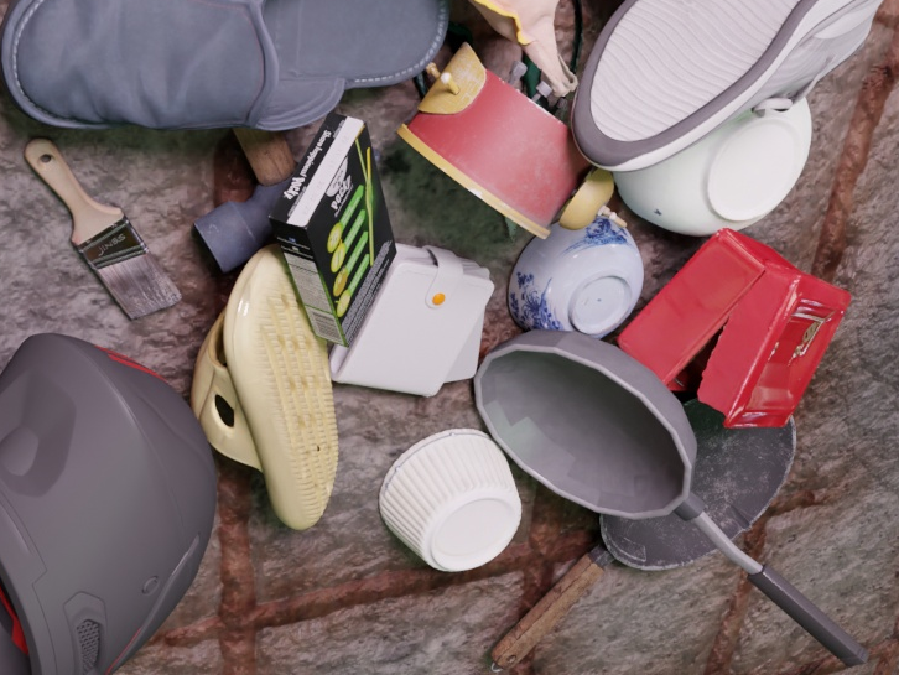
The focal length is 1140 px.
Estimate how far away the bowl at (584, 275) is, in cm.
87.2
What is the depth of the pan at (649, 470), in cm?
85.8
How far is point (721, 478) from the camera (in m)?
1.011
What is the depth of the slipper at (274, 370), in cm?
78.6
